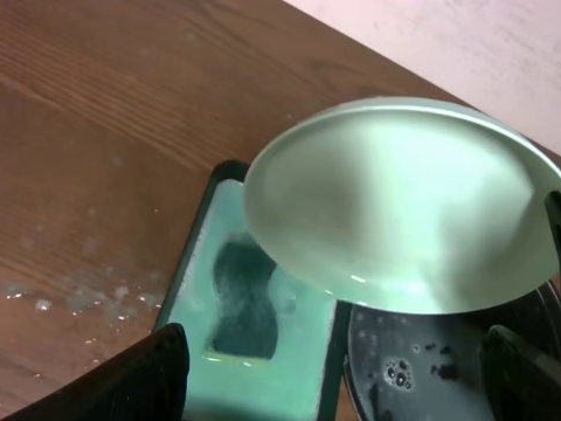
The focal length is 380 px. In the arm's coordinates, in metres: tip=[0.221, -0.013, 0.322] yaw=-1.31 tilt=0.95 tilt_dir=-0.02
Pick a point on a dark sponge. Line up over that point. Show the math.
Dark sponge: pixel (246, 297)
Where the gripper would land: (211, 376)
Offset right in the picture ≈ 0.026 m
Offset up in the picture ≈ 0.080 m
Picture right, in the arm's axes = (cos(yaw), sin(yaw)) = (cos(-1.31), sin(-1.31)) = (0.258, -0.966)
Picture up, in the arm's axes = (-sin(yaw), cos(yaw)) = (0.966, 0.258)
Move = offset right * picture right + offset up * picture up = 0.026 * (0.258, -0.966) + 0.080 * (0.966, 0.258) = (0.084, -0.004) m
New position = tip + move = (0.221, -0.013) + (0.084, -0.004) = (0.305, -0.017) m
Distance to move = sqrt(0.084^2 + (-0.004)^2) = 0.084 m
Already lined up (within 0.02 m)? 0.084 >= 0.02, so no
